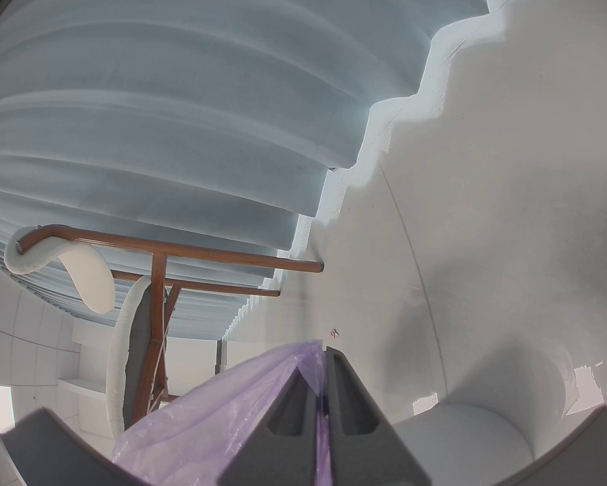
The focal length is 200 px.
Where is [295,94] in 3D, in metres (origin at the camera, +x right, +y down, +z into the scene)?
(-0.022, -0.283, 0.338)

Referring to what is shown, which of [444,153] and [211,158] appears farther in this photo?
[211,158]

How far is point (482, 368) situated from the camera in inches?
5.71

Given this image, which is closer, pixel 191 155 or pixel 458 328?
pixel 458 328

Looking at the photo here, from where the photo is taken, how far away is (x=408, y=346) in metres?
0.25

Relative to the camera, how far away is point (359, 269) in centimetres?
39.3

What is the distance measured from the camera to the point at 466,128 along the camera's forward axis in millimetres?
217

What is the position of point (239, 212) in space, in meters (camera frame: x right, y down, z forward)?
(-0.203, -0.096, 0.633)

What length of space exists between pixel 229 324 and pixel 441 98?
2.34 metres

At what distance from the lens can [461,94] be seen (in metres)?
0.23

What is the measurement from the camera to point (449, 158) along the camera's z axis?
244 mm

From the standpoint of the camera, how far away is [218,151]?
0.44 m

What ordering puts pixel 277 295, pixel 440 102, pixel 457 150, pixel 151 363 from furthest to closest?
pixel 277 295, pixel 151 363, pixel 440 102, pixel 457 150

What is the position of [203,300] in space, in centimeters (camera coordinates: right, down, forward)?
(-65.6, 36.7, 123.0)

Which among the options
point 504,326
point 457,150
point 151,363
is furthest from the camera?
point 151,363

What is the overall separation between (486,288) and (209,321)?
2143 millimetres

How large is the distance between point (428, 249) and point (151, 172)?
56.9 centimetres

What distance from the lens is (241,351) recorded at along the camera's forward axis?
1428 millimetres

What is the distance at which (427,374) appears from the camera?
0.20 m

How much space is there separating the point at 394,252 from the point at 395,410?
0.25 meters

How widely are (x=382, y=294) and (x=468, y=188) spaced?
21.2 cm

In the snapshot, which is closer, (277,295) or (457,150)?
(457,150)

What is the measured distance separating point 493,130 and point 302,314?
23.81 inches
